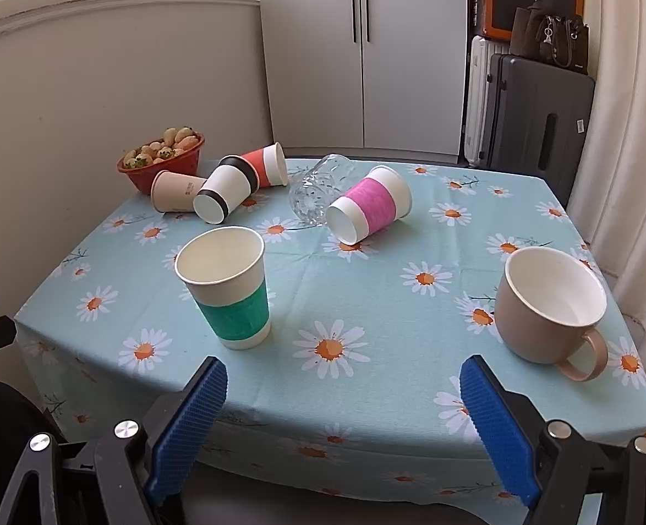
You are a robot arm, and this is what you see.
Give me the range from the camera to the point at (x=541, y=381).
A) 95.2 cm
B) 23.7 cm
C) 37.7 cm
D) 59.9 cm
B) 23.7 cm

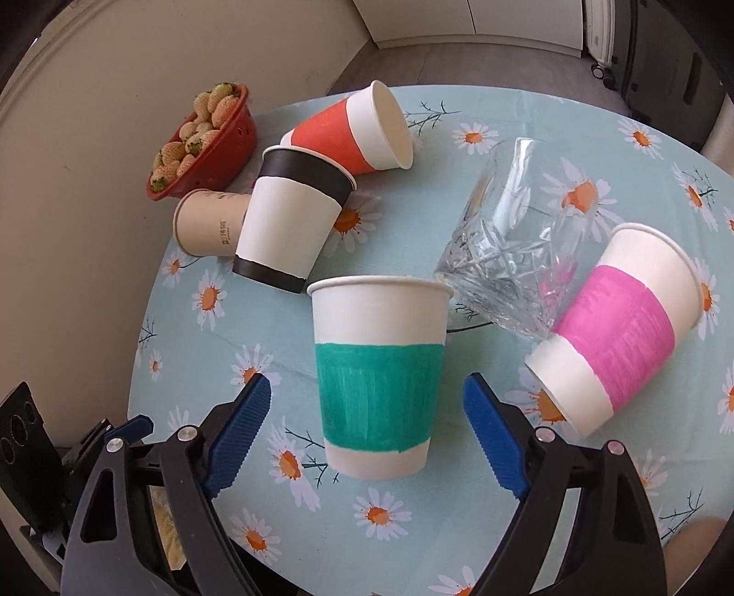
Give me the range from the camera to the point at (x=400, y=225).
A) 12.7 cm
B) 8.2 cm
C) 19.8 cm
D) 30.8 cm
C) 19.8 cm

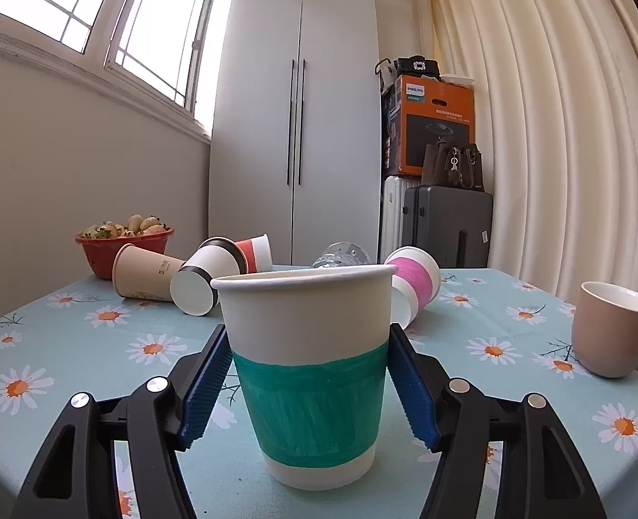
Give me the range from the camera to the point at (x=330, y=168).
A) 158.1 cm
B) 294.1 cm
A) 158.1 cm

